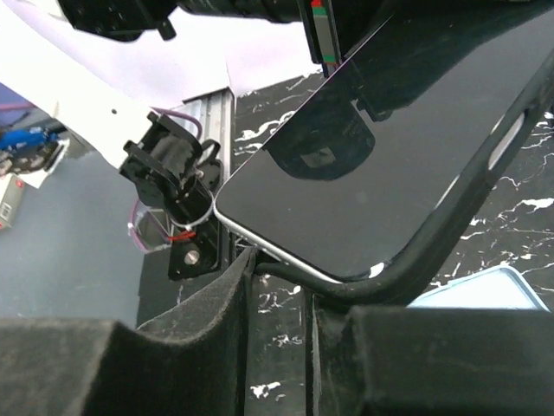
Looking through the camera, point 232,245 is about 487 millimeters away.
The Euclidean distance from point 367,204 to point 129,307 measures 449 millimeters.
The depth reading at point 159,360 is 47 millimeters.
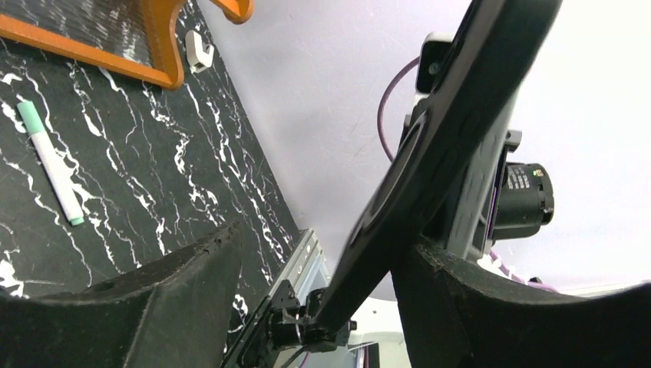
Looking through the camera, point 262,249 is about 609 millimeters away.
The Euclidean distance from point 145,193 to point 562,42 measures 670 millimeters.
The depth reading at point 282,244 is 678 millimeters.
